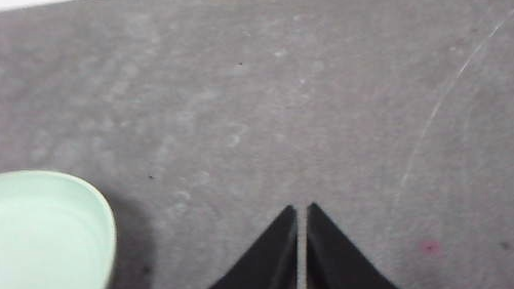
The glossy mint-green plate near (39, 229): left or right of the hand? left
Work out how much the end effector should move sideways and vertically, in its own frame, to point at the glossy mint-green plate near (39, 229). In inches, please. 6.7 left, 4.4 down
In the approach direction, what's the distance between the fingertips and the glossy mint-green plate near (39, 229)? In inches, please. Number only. 6.0
